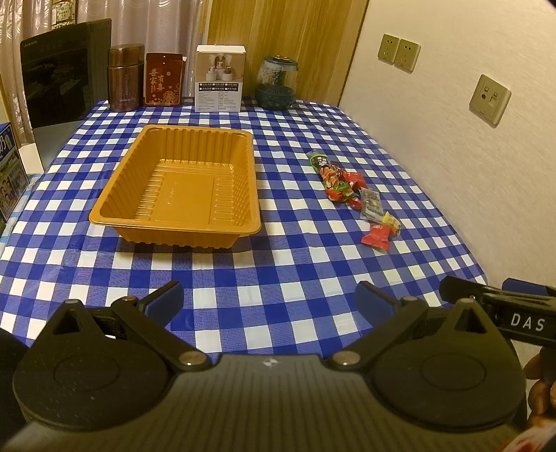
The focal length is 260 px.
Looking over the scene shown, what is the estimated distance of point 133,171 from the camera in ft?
1.204

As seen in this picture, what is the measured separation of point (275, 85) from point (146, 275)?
0.639m

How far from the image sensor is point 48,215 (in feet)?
1.010

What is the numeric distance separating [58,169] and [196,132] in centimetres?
30.6

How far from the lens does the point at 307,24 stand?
0.653 metres

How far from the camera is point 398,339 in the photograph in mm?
69

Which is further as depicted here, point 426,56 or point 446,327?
point 426,56

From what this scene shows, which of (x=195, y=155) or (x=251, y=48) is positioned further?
(x=251, y=48)

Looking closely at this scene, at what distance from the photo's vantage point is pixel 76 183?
1.223 feet

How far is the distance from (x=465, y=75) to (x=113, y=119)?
0.874 m

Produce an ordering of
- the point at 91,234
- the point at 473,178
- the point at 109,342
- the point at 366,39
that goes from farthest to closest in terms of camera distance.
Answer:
the point at 366,39
the point at 473,178
the point at 91,234
the point at 109,342

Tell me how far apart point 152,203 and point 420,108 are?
646 mm

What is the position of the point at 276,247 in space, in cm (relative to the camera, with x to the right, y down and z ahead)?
(-0.3, 3.0, 37.2)

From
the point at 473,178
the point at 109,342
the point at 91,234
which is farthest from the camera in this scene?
the point at 473,178

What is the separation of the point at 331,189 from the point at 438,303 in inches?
11.13

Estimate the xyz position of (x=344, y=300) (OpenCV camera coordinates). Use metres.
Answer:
(0.087, 0.098, 0.326)

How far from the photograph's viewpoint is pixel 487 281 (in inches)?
15.61

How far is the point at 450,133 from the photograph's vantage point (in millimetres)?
476

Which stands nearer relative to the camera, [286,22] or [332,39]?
[286,22]

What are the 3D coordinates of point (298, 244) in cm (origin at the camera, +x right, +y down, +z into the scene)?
(2.9, 2.8, 38.3)

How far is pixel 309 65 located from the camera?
0.768 metres

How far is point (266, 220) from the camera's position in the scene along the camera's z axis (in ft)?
1.338

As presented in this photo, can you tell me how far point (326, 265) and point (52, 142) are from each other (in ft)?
3.573
